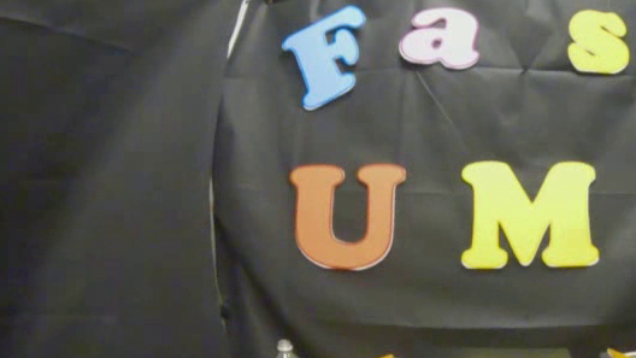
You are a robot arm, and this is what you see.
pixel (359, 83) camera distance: 115.5 centimetres.
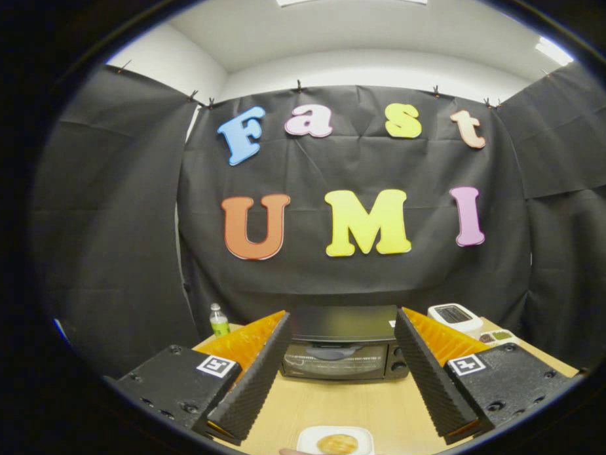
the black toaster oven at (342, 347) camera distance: 39.4 centimetres.
